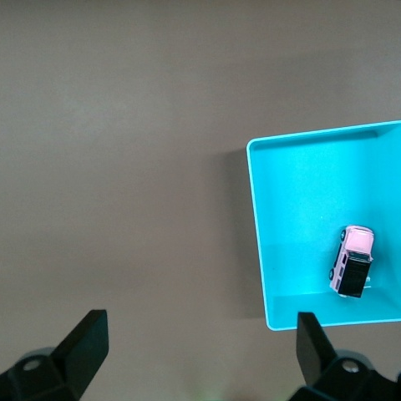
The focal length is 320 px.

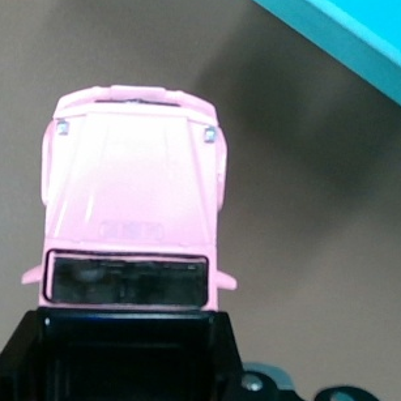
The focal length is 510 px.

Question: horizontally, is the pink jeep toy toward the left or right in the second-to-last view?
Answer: right

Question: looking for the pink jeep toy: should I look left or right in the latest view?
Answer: left

